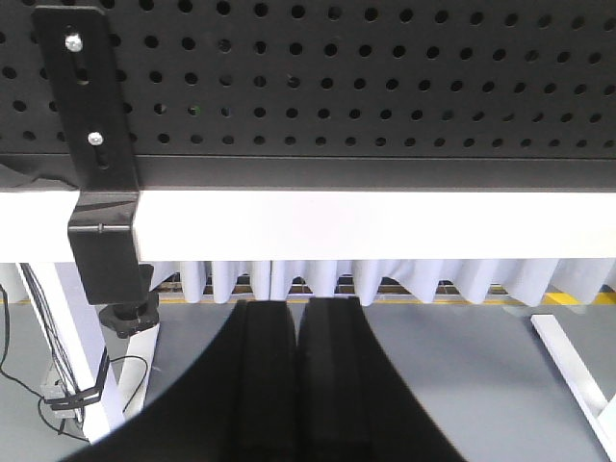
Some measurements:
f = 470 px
Determine whether the black bracket located at x=95, y=154 or the surface at x=219, y=275 is closer to the camera. Reply in plain English.
=> The black bracket located at x=95, y=154, by the look of it.
Determine whether the surface at x=193, y=45 or the surface at x=574, y=434 is closer to the camera. Tell me briefly.
=> The surface at x=193, y=45, by the look of it.
Determine whether the surface at x=461, y=369 or the surface at x=187, y=135 is closer to the camera. Tell me briefly.
=> The surface at x=187, y=135, by the look of it.
Determine whether the surface at x=98, y=85 or the surface at x=485, y=272 is closer to the camera. Tell me briefly.
=> The surface at x=98, y=85, by the look of it.
Determine the distance from the surface at x=193, y=45 to the black bracket located at x=95, y=154. Answer in inches. Tell me briefly.
=> Around 3.1 inches.
Straight-line distance, the surface at x=485, y=272 to the surface at x=219, y=275? Answer in inches. Tell me briefly.
=> About 27.7 inches, straight-line.
